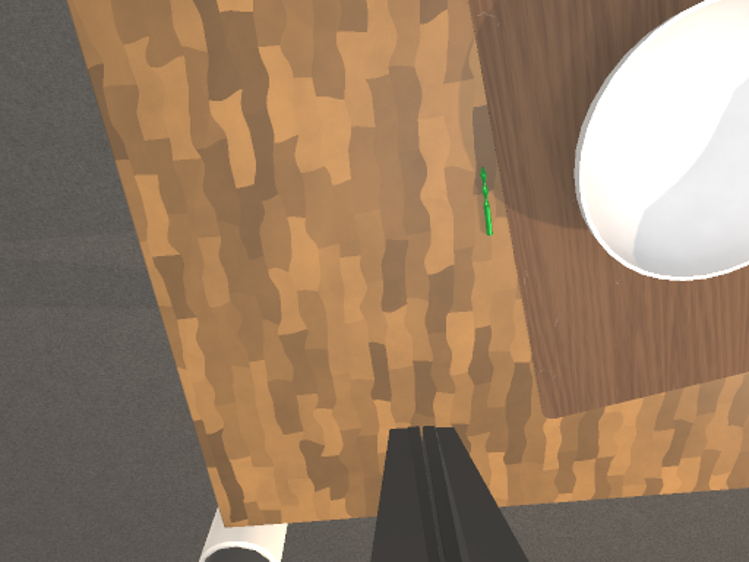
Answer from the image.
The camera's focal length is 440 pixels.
From the camera's perspective on the wrist, up or down to point at the surface at (596, 139)? Use a full sentence. Answer: Going by the hand-eye camera, the hand must shift toward the surface at (596, 139) up.
Where do I need to move, side to side and up and down, to be pointing at the bowl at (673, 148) (meters)? Use a full sentence. Answer: The alignment correction needed for the bowl in the gripper's own frame is 0.229 m right and 0.022 m up.
How far left or right should I steer the arm to line up with the drill bit (meters)? Use a full sentence. Answer: Compared with the fingertips, the drill bit sits off to the side by 0.087 m right.
Is 0.8 m more than the distance from the fingertips to the surface at (721, 43)? Answer: yes
whats the distance gripper tips -> the surface at (498, 353)
(in meters) Use a full sentence. Answer: The distance separating the surface at (498, 353) from the fingertips is 0.347 m.
How far forward until the jaws are level with the drill bit (meters)? Use a full sentence. Answer: Depth-wise, along the approach, the drill bit lies in front of the fingers by 0.283 m.
Along the approach axis only, how far from the fingertips to the bowl (meters)? Use a full sentence. Answer: Along the tool axis, the bowl sits beyond the tool tip by 0.284 m.
